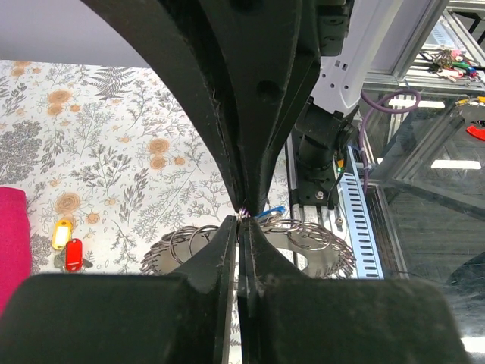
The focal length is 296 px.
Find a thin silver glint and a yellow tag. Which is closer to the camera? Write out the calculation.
Thin silver glint: at (241, 217), depth ≈ 14.0 cm
Yellow tag: at (60, 234), depth ≈ 44.0 cm
Depths: 14.0 < 44.0
Closer: thin silver glint
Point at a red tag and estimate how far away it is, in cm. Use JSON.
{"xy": [73, 253], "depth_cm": 42.2}
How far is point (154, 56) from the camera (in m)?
0.082
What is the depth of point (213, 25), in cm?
6.7
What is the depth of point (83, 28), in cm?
66.8
